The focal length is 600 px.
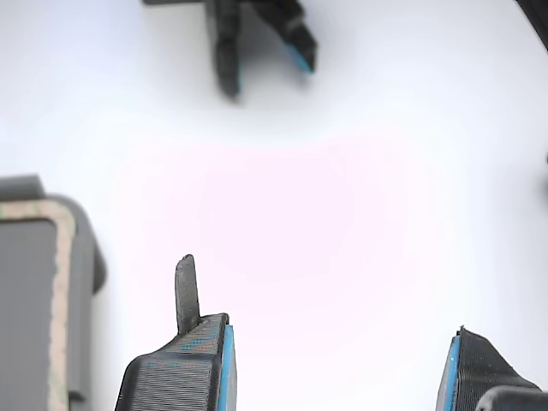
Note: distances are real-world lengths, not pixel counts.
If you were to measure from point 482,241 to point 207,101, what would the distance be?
23.7 centimetres

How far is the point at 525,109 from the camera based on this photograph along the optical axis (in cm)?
48.4

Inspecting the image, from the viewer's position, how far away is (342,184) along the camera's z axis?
16.71 inches

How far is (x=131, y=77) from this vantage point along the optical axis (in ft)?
1.535

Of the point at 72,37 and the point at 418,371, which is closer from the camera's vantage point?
the point at 418,371

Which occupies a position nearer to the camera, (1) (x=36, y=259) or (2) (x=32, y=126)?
(1) (x=36, y=259)

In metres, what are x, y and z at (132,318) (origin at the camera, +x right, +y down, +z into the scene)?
(-0.096, 0.063, 0.359)

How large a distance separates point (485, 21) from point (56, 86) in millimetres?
423

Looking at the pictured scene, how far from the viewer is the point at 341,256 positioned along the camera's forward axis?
0.394 metres

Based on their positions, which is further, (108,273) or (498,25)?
(498,25)

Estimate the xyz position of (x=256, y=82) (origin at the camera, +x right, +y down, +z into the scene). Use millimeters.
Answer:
(-22, -111, 472)

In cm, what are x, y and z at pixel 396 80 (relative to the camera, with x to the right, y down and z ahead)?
(9.7, -11.9, 48.7)

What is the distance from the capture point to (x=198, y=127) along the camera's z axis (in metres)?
0.444

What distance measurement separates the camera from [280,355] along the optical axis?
0.354m

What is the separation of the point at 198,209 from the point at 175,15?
217 mm

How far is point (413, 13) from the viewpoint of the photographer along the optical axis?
0.541m

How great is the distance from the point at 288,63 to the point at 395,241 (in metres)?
0.184

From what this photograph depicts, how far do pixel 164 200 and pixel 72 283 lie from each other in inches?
4.87

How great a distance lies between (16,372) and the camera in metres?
0.271

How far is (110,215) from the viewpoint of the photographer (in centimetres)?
39.7

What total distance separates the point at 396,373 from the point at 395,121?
8.14 inches
